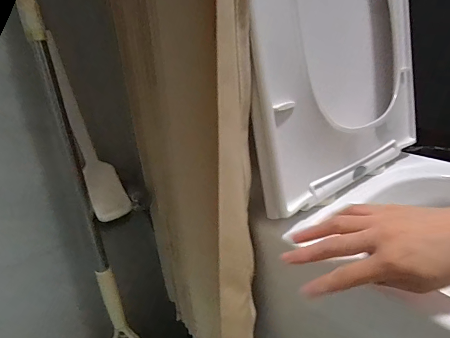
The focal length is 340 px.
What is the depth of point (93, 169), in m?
0.425
